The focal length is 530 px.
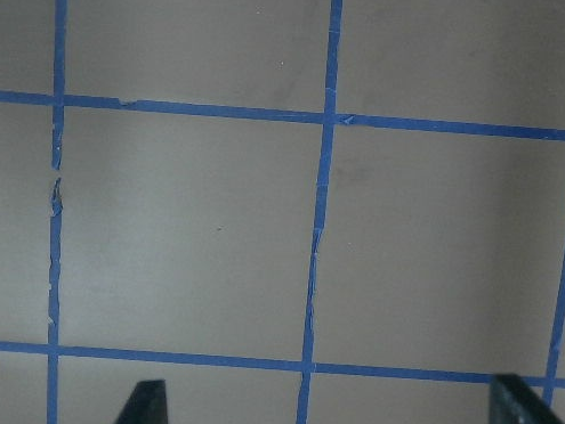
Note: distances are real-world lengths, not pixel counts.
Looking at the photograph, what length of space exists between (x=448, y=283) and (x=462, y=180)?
99 mm

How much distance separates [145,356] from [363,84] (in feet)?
1.083

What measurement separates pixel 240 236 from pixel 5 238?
0.722ft

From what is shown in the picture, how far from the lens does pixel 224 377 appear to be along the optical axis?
520 millimetres

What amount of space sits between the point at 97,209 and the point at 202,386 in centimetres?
19.9

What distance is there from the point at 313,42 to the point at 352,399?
34.2 centimetres

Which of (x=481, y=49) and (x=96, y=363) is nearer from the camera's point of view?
(x=481, y=49)

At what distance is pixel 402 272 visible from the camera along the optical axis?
0.500 m

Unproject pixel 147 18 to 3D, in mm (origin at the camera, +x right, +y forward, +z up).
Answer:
(-119, 463, 171)

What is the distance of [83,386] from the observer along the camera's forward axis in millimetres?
523

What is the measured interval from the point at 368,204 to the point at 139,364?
269mm

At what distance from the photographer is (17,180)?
48.9cm

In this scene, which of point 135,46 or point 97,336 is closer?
point 135,46

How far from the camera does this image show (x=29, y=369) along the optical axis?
520 mm

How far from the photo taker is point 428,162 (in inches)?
18.98

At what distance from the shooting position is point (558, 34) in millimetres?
461

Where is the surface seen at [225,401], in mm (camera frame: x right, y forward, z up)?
(-56, 525, -186)

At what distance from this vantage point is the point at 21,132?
1.579 feet

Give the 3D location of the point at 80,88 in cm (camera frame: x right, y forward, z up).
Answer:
(-18.2, 47.4, 11.2)

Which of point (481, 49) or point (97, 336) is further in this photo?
point (97, 336)

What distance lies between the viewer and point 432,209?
0.489 m
